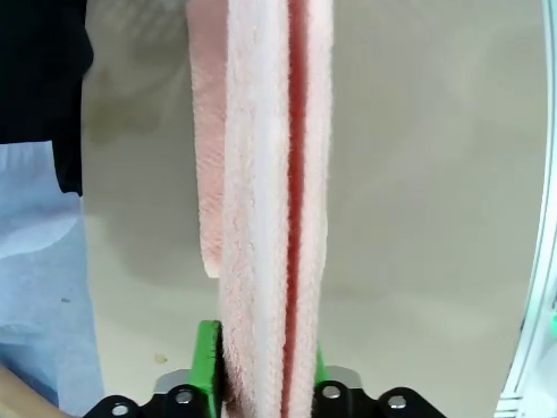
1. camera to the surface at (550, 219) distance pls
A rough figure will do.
It's about 59 cm away.
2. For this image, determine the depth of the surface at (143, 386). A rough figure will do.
Somewhere near 54 cm.
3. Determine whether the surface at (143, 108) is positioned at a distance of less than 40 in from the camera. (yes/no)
yes
